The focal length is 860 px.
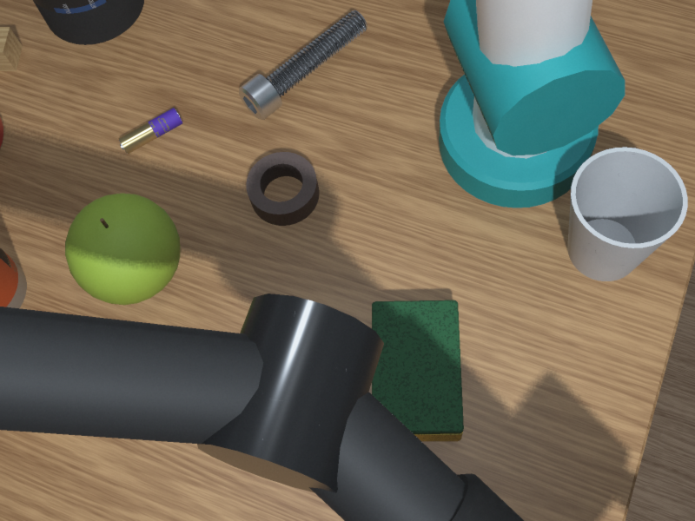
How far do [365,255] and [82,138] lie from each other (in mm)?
251

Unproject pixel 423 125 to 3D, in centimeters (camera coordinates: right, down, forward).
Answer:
(5.9, -10.5, 66.8)

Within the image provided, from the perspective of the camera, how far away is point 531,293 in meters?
0.606

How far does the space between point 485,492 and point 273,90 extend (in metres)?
0.418

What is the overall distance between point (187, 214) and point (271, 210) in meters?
0.071

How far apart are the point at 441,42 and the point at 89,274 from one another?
1.103 feet

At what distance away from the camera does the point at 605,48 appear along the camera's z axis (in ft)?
1.729

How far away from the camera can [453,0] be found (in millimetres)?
555

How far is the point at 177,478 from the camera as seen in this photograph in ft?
1.876

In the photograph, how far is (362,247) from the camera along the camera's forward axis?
0.630m

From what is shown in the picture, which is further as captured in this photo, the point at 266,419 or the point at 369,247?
the point at 369,247

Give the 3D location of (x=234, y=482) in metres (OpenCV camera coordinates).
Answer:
(-0.075, 0.147, 0.568)

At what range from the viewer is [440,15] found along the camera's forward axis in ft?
2.327

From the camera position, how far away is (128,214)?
1.887 feet

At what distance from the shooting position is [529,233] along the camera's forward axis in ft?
2.050

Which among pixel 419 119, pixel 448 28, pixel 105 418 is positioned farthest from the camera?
pixel 419 119

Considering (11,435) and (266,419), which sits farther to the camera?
(11,435)
